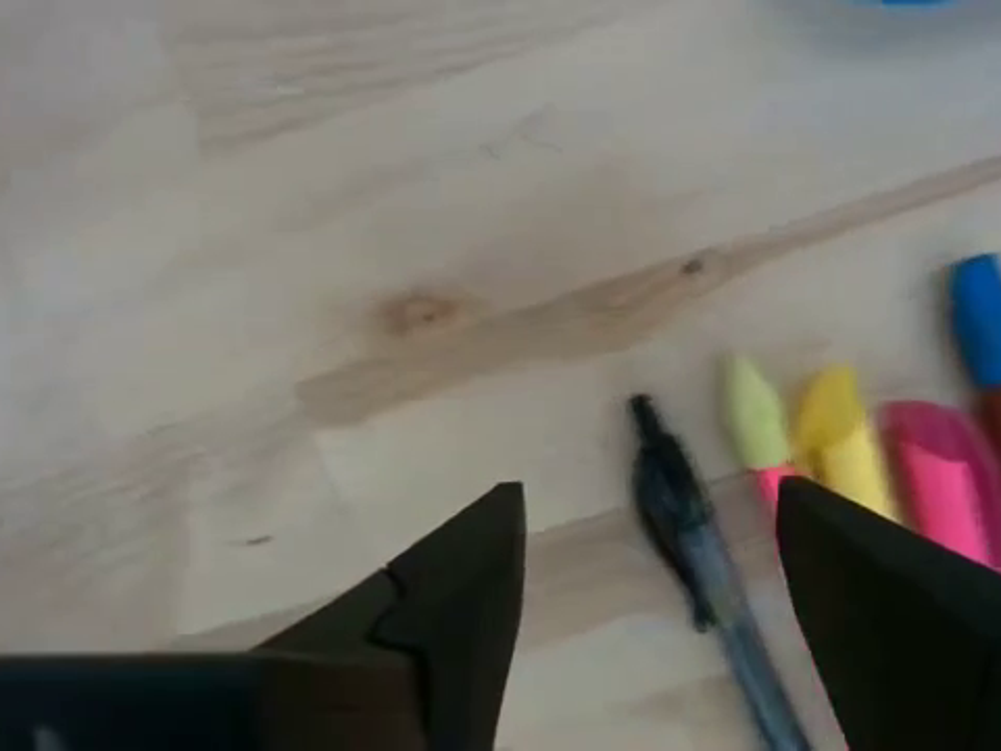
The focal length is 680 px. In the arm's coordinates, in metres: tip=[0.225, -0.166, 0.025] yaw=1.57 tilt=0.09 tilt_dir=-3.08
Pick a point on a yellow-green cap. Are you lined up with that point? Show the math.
Yellow-green cap: at (755, 409)
Going straight down, the gripper lands at: (630, 415)
Offset right in the picture ≈ 0.028 m
Offset up in the picture ≈ 0.003 m
Picture right, in the arm's axes = (cos(yaw), sin(yaw)) = (cos(1.57), sin(1.57)) = (0.001, 1.000)
Picture up, in the arm's axes = (-sin(yaw), cos(yaw)) = (-1.000, 0.001)
Move = offset right * picture right + offset up * picture up = 0.028 * (0.001, 1.000) + 0.003 * (-1.000, 0.001) = (-0.003, 0.028) m
New position = tip + move = (0.225, -0.166) + (-0.003, 0.028) = (0.222, -0.138) m
Length of the move = sqrt((-0.003)^2 + 0.028^2) = 0.028 m
Lined up (within 0.02 m)? 0.028 >= 0.02, so no
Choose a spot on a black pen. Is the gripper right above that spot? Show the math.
Black pen: at (724, 595)
Going straight down, the gripper lands at: (630, 415)
Offset right in the picture ≈ 0.022 m
Offset up in the picture ≈ -0.041 m
Picture right, in the arm's axes = (cos(yaw), sin(yaw)) = (cos(1.57), sin(1.57)) = (0.001, 1.000)
Picture up, in the arm's axes = (-sin(yaw), cos(yaw)) = (-1.000, 0.001)
Move = offset right * picture right + offset up * picture up = 0.022 * (0.001, 1.000) + (-0.041) * (-1.000, 0.001) = (0.041, 0.022) m
New position = tip + move = (0.225, -0.166) + (0.041, 0.022) = (0.266, -0.144) m
Length of the move = sqrt(0.041^2 + 0.022^2) = 0.047 m
Lined up (within 0.02 m)? 0.047 >= 0.02, so no
